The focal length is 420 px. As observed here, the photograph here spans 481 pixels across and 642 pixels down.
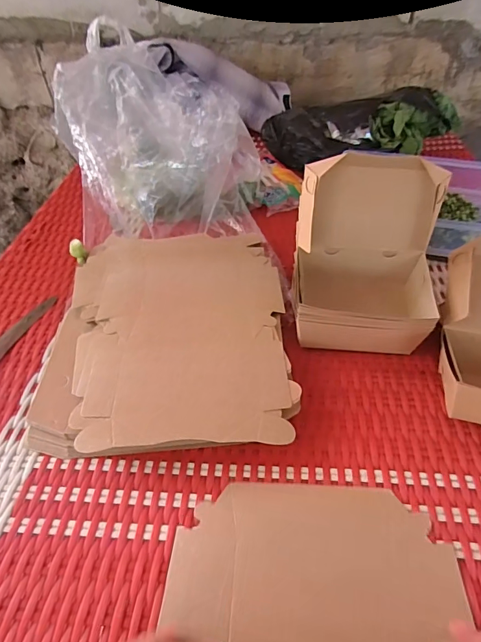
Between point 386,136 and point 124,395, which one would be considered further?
point 386,136

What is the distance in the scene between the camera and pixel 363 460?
15.17 inches

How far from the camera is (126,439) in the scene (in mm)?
372

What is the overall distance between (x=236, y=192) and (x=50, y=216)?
32.5 centimetres

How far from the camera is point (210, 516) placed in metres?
0.352

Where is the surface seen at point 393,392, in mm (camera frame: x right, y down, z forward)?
(160, 75, 438)

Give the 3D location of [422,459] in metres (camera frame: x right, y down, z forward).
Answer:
(0.167, 0.127, 0.384)

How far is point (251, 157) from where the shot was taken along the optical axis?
70.3cm

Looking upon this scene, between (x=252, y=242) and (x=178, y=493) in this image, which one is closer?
(x=178, y=493)

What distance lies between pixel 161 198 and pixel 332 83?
2.322 feet

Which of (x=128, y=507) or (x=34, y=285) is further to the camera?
(x=34, y=285)

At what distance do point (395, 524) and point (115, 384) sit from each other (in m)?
0.282

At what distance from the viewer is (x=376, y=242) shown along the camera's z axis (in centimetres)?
46.6

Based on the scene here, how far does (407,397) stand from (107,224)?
1.624 feet

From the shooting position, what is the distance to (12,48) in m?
1.080

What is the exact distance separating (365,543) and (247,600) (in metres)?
0.103

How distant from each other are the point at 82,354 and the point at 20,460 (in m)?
0.117

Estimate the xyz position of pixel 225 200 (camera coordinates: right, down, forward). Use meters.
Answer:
(-0.025, -0.195, 0.679)

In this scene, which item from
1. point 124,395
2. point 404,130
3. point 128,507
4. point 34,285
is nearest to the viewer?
point 128,507

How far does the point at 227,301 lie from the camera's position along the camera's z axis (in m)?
0.501

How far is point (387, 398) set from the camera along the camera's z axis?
1.422 ft

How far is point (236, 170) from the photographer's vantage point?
27.58 inches

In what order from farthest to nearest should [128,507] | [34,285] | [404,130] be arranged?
[404,130] > [34,285] > [128,507]
